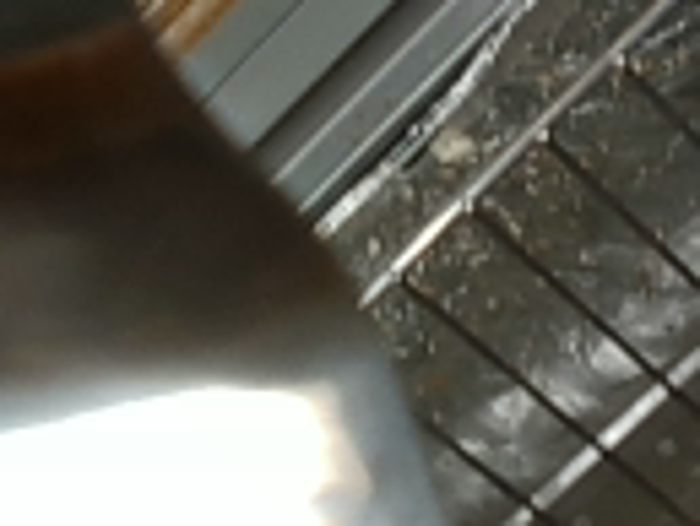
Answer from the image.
| camera depth of the surface at column 545, row 105 | 0.335 m |
| the surface at column 415, row 187 distance from lens | 0.338 m |
| distance from camera to the surface at column 491, row 143 | 0.336 m |
| the surface at column 339, row 154 observed depth | 0.336 m |
| the surface at column 192, row 35 camera depth | 0.339 m |
